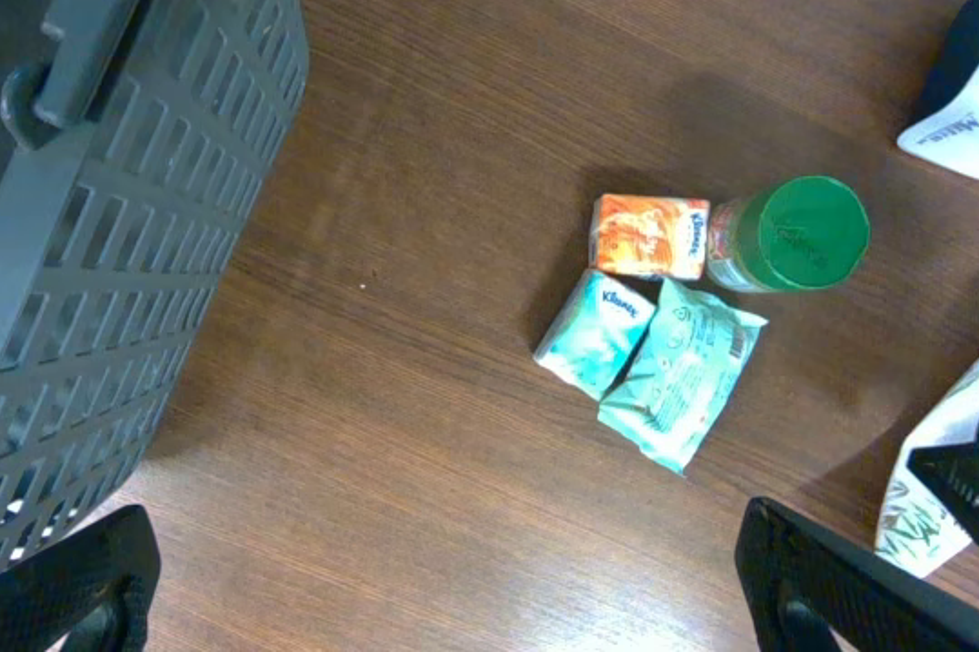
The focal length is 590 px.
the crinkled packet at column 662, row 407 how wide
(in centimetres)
That'd be about 6.3 centimetres.
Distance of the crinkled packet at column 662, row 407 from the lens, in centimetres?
38.4 centimetres.
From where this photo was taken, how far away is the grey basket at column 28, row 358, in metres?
Approximately 0.195 metres.
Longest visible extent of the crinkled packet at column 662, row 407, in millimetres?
I'd say 112 millimetres.
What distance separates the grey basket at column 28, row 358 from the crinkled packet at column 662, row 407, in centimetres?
Just about 33.9 centimetres.
